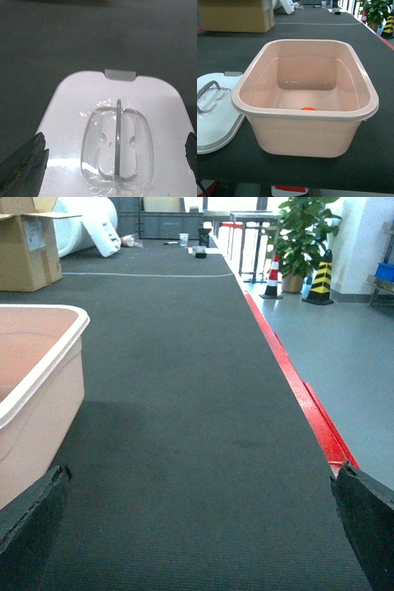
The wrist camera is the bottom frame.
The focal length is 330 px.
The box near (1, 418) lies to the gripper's left.
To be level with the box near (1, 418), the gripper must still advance 130 millimeters.
